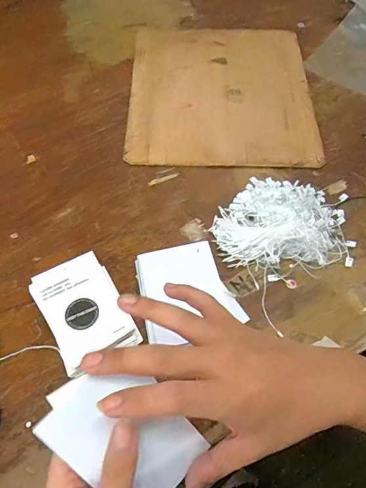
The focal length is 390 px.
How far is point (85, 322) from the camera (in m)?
0.35
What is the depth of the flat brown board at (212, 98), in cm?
55.4
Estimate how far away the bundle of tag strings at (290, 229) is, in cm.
42.1
